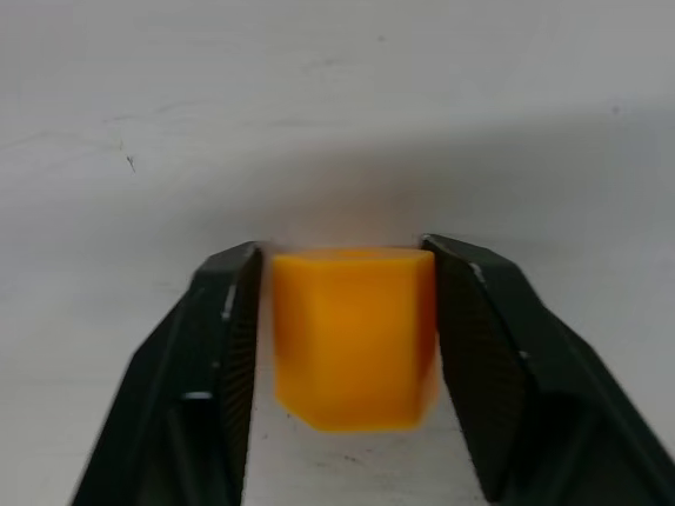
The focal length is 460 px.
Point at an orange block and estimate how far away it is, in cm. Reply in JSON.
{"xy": [353, 335], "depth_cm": 7.9}
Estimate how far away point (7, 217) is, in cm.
9.7
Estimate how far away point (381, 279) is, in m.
0.079
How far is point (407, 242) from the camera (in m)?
0.097
